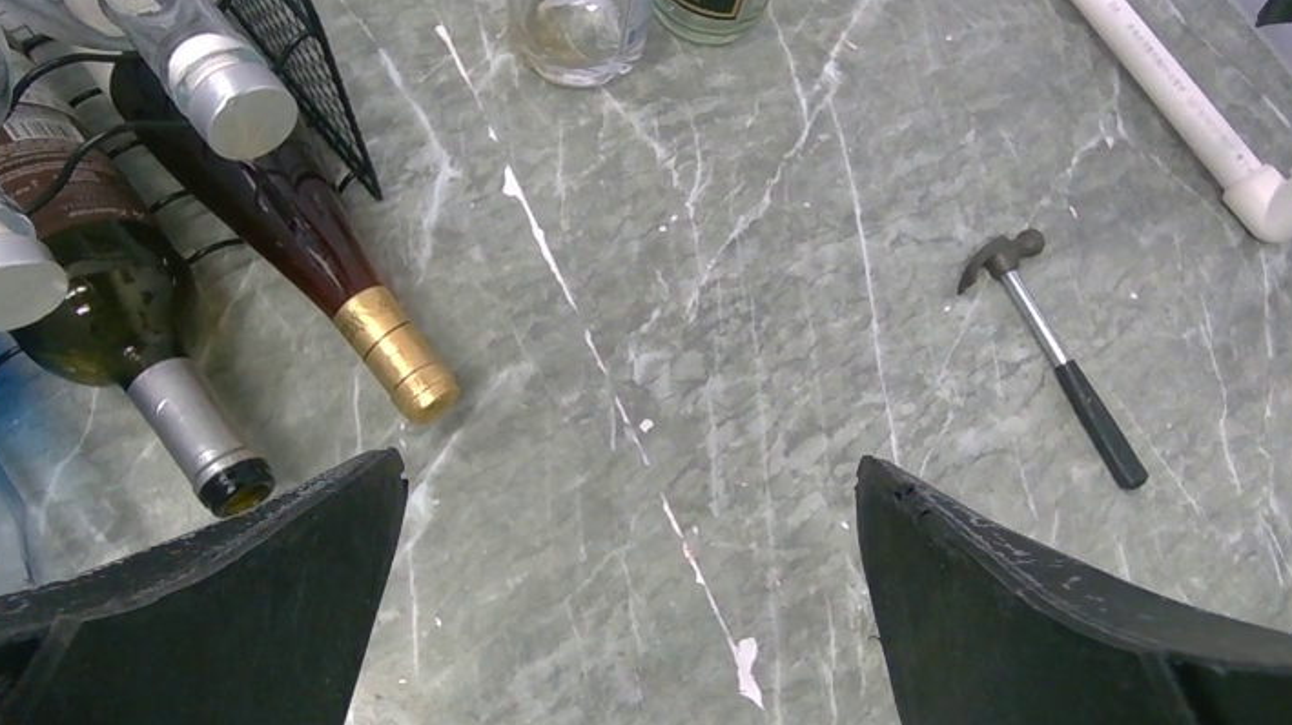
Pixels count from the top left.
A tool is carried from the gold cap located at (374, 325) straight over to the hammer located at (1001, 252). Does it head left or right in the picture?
right
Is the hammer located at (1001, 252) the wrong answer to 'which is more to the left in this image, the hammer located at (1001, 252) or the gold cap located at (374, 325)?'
yes
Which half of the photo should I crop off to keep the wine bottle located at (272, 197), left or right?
right
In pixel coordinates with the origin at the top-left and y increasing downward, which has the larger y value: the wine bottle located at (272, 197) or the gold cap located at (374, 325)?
the gold cap
